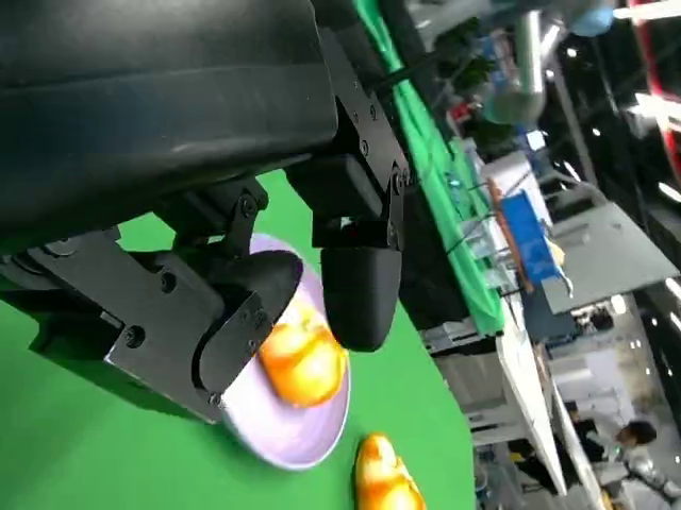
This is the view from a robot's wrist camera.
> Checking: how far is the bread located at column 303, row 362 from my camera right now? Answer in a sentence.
I'd estimate 33.5 centimetres.
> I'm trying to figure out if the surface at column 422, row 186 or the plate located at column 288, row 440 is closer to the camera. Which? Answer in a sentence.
Pretty sure it's the plate located at column 288, row 440.
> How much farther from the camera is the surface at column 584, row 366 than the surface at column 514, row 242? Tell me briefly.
315.5 centimetres behind.
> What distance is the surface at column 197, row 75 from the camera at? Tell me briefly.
Depth: 6.2 centimetres.
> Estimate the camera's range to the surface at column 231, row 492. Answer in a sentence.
Its depth is about 27.2 centimetres.
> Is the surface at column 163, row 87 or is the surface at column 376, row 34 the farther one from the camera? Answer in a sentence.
I'd go with the surface at column 376, row 34.
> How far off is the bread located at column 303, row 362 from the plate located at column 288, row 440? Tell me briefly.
approx 6.5 centimetres
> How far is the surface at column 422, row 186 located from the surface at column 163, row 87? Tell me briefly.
Looks like 89.8 centimetres.
